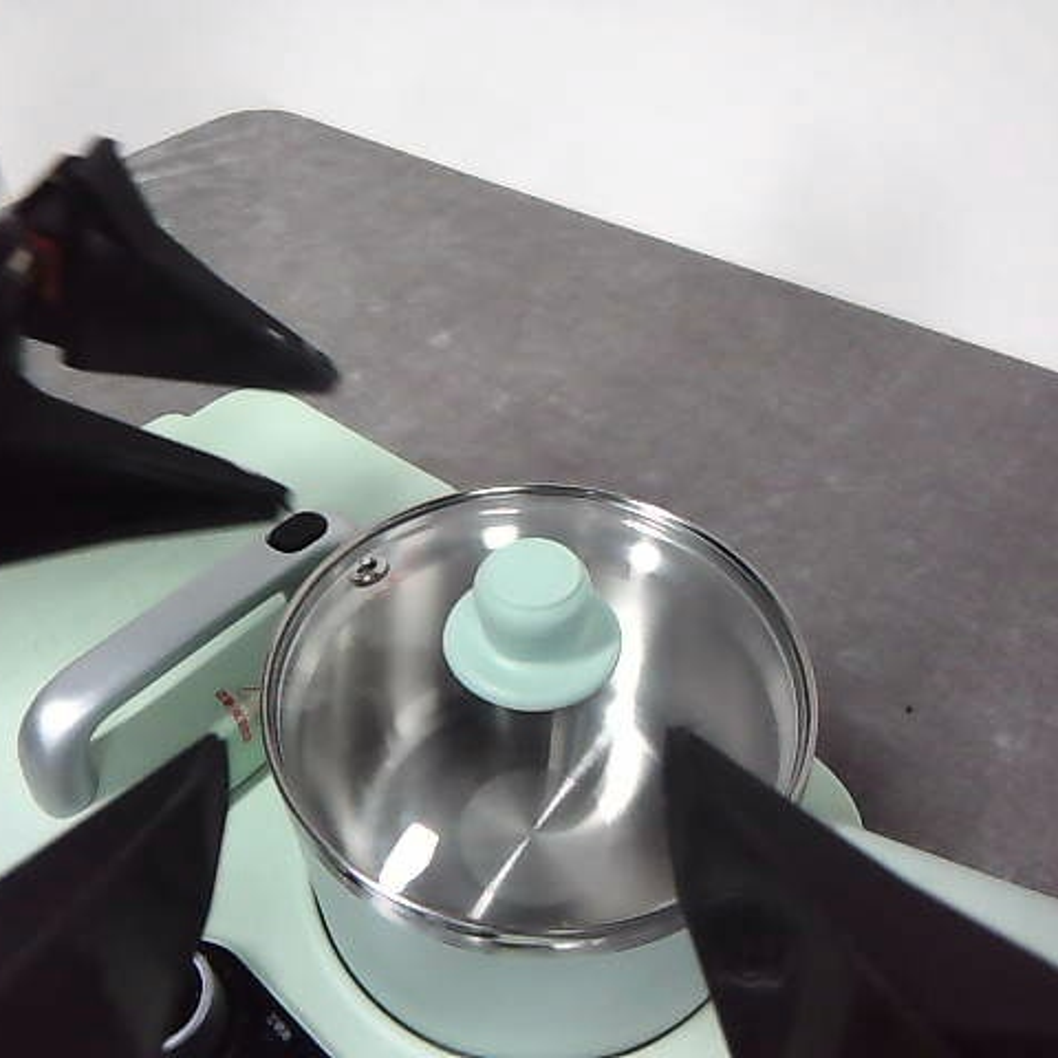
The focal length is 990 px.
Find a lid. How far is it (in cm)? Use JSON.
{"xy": [486, 666], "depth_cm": 26.5}
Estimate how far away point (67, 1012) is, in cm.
8.1
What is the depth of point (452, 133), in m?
0.849
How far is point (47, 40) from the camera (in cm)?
113.1
